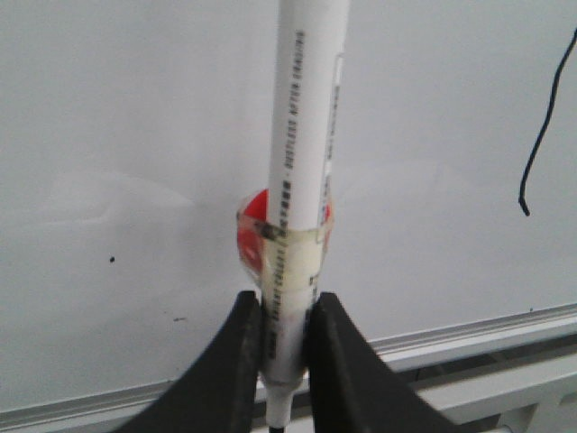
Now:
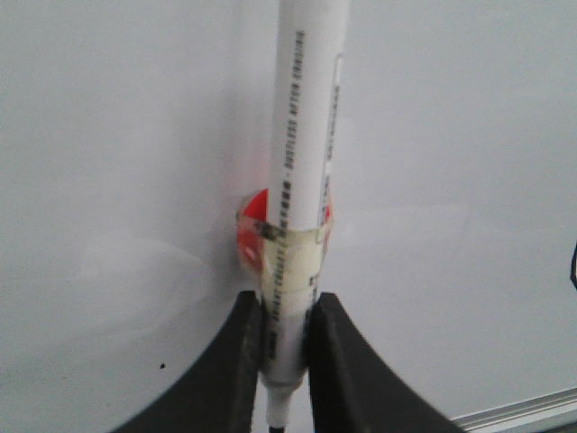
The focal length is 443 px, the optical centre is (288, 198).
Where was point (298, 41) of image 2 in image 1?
moved
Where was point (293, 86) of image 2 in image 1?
moved
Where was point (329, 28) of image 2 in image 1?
moved
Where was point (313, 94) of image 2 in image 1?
moved
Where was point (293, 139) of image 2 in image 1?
moved
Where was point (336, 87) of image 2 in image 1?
moved
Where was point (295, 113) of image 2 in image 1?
moved
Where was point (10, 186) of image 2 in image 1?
out of view
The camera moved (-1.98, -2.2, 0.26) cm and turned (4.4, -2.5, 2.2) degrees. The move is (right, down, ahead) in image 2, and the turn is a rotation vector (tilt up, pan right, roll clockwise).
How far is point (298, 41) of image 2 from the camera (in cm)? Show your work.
Match in image 1: it moved, so can't triangulate
Estimated depth: about 9.1 cm
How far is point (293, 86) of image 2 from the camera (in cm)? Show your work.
Match in image 1: it moved, so can't triangulate
Estimated depth: about 9.4 cm
